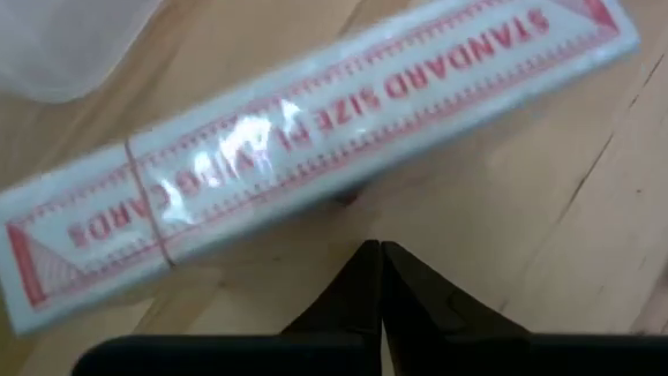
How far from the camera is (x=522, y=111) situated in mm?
115

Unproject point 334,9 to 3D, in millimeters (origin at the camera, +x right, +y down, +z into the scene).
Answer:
(0, -60, 126)

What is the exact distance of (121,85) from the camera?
0.128 m

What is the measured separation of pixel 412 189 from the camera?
11.5 cm

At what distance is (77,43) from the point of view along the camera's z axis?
0.435ft

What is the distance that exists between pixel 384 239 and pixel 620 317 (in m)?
0.073

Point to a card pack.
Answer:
(313, 135)

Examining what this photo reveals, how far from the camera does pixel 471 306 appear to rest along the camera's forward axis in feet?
0.215

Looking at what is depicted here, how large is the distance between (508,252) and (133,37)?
0.465ft

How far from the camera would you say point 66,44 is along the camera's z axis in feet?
0.437

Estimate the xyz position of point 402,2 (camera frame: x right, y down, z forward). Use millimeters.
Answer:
(23, -62, 124)

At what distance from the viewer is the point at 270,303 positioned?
4.47 inches

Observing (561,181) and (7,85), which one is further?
(7,85)

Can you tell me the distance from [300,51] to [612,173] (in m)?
0.106

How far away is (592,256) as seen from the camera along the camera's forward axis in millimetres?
108

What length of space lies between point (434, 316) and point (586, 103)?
0.095 meters
